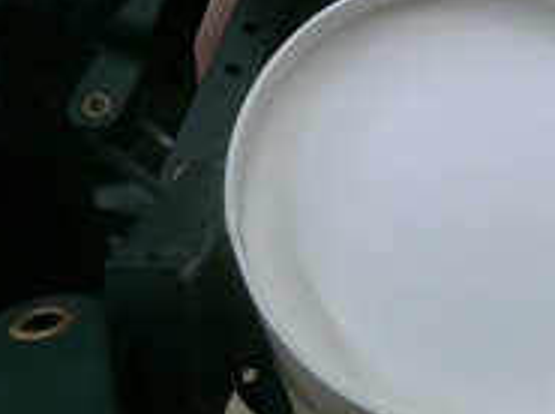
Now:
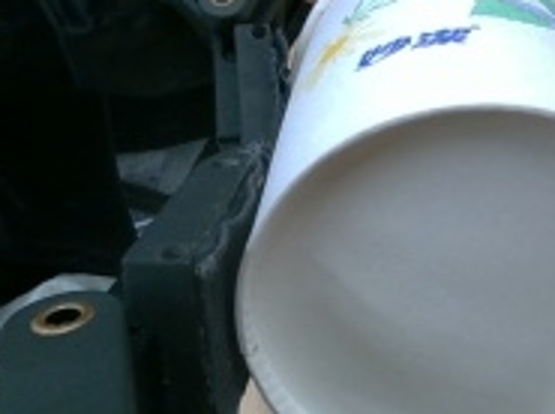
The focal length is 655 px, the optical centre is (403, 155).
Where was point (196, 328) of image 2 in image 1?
on the gripper
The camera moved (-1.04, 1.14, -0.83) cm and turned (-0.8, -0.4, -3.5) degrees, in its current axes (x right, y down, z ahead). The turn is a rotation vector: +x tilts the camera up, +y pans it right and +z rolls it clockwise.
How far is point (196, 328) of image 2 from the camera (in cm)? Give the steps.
Same point in image 1: it moves with the camera, so can't triangulate
Depth: about 6.8 cm
